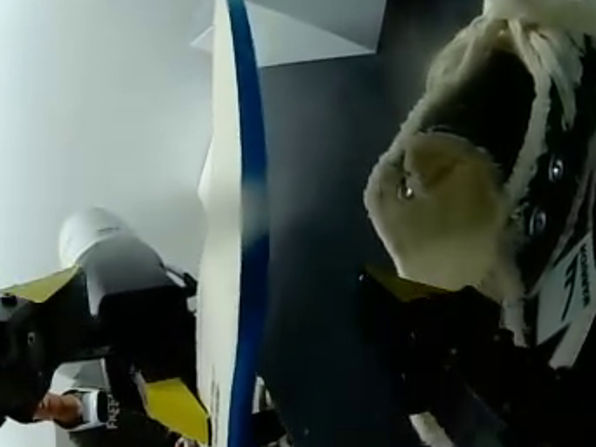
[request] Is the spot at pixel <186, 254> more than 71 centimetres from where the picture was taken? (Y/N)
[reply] Y
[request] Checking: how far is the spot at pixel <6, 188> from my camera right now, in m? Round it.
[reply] ~1.21 metres
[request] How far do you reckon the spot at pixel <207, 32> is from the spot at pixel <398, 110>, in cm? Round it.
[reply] ~29 centimetres
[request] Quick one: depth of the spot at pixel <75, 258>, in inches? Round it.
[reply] ~11 inches
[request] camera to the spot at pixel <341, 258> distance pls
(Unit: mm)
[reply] ~337 millimetres
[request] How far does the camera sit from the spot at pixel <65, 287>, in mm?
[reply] ~92 millimetres
